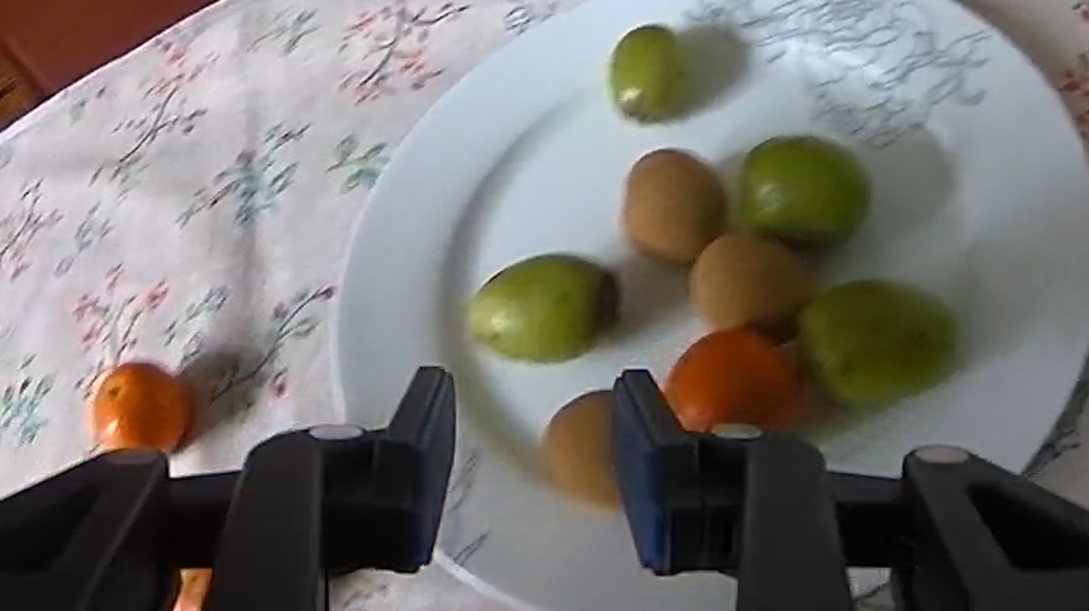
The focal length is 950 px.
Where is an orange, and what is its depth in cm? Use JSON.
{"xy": [728, 378], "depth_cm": 19.0}
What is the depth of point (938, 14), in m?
0.250
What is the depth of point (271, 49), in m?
0.377
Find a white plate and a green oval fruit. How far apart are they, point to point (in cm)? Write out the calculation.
White plate: at (989, 213), depth ≈ 21.3 cm
Green oval fruit: at (805, 190), depth ≈ 21.4 cm
Gap across the image ≈ 4.9 cm
Depth gap = 21.4 - 21.3 = 0.1 cm
Straight-line distance = sqrt(gap across the image^2 + depth gap^2) = sqrt(4.9^2 + 0.1^2) = 4.9 cm
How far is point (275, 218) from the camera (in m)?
0.323
